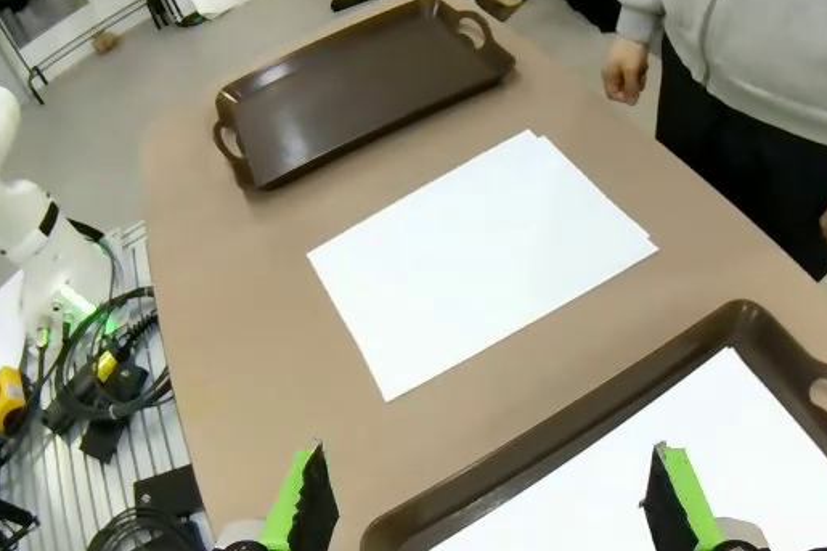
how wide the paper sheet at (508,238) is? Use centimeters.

The true width of the paper sheet at (508,238) is 29.4 centimeters.

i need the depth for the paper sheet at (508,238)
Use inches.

Seen from the camera, the paper sheet at (508,238) lies at a depth of 23.0 inches.

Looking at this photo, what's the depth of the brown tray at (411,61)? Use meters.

Relative to the camera, the brown tray at (411,61) sits at a depth of 0.794 meters.

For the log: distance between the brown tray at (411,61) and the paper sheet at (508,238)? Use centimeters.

Straight-line distance, the brown tray at (411,61) to the paper sheet at (508,238): 37.2 centimeters.

